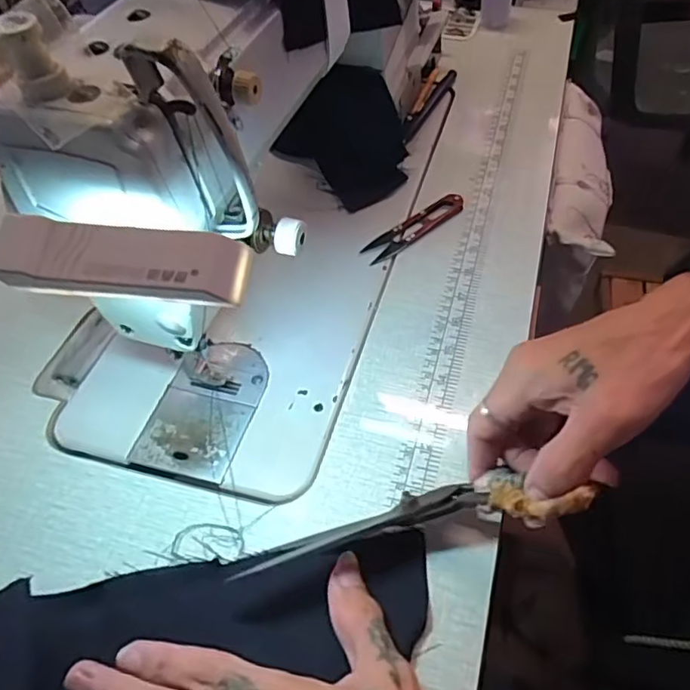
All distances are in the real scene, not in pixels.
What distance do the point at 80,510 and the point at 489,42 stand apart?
0.637 m

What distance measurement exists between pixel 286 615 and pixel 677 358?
0.767 ft

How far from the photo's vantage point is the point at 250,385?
1.346 feet

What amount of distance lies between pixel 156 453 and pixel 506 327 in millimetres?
249

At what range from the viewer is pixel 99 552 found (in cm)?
35.9

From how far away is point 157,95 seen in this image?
0.235m

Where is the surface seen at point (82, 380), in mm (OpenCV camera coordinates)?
(-178, 22, 428)

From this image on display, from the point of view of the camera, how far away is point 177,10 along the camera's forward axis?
0.276 metres

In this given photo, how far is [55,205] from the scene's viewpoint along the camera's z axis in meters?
0.267

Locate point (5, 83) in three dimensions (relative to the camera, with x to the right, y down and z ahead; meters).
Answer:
(-0.129, -0.101, 0.231)

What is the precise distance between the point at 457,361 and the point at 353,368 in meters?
0.073

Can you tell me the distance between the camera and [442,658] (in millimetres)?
304

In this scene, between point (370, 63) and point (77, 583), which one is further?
point (370, 63)

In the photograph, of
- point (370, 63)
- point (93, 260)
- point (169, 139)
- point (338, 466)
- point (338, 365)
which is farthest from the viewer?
point (370, 63)

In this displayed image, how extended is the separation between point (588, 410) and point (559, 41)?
605 mm

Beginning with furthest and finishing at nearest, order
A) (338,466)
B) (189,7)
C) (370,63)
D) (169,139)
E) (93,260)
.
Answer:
1. (370,63)
2. (338,466)
3. (189,7)
4. (169,139)
5. (93,260)

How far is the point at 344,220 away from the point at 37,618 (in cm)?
33.3

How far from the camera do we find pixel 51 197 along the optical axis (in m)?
0.264

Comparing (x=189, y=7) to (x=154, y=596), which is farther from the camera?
(x=154, y=596)

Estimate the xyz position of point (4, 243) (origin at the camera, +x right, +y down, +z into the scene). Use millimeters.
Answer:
(-115, -36, 212)

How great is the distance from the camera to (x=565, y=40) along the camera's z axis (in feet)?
2.220

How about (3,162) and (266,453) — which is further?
(266,453)

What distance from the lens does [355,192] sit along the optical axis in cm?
50.8
